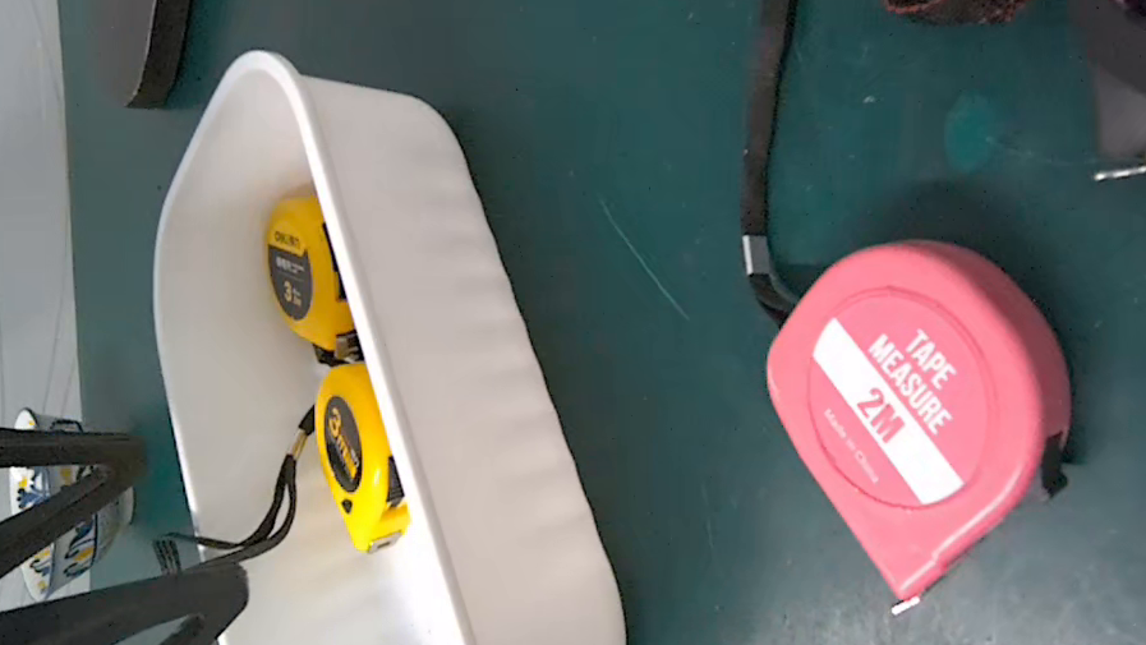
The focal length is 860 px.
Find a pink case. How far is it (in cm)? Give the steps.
Position in the image: (919, 376)
Endpoints: (813, 473), (1041, 316)
Apparent span = √((1041 − 813)² + (473 − 316)²) = 277 px
Actual span ≈ 5.7 cm
Distance from the camera = focal length × actual span ÷ apparent span = 860 × 5.7 ÷ 277 = 17.7 cm
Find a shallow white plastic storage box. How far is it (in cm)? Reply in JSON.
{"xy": [382, 636], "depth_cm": 35.2}
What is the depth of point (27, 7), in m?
0.708
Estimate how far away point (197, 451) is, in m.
0.337
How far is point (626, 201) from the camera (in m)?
0.260
